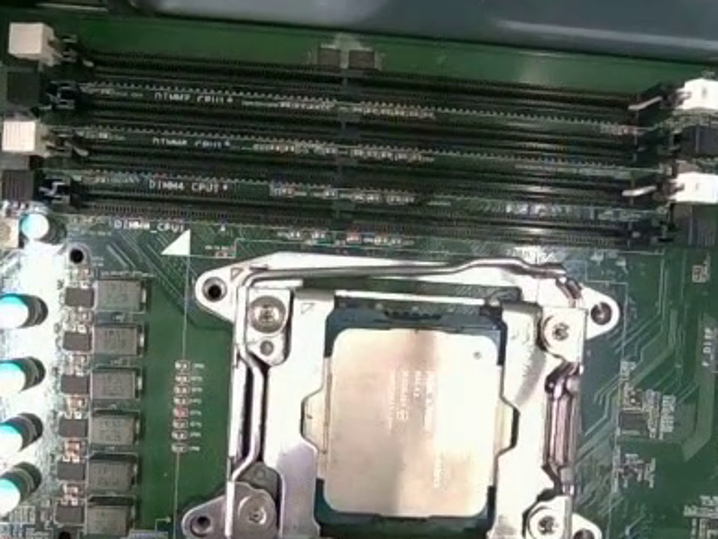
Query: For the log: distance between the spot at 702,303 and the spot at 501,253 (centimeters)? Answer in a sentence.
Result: As the crow flies, the spot at 702,303 to the spot at 501,253 is 5 cm.
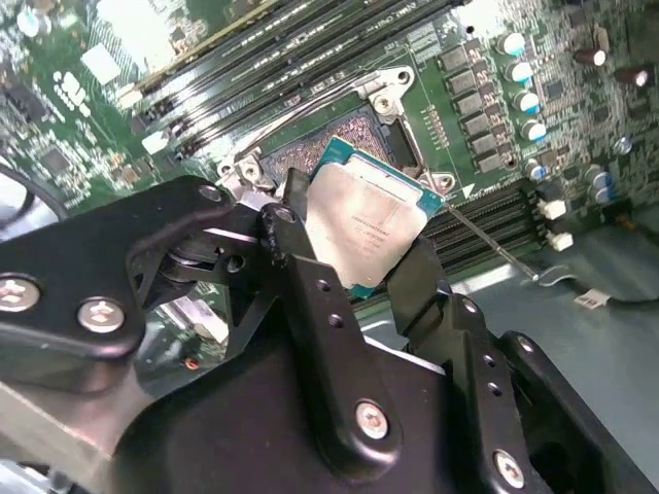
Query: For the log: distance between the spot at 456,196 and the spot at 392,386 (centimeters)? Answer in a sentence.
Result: As the crow flies, the spot at 456,196 to the spot at 392,386 is 15 cm.
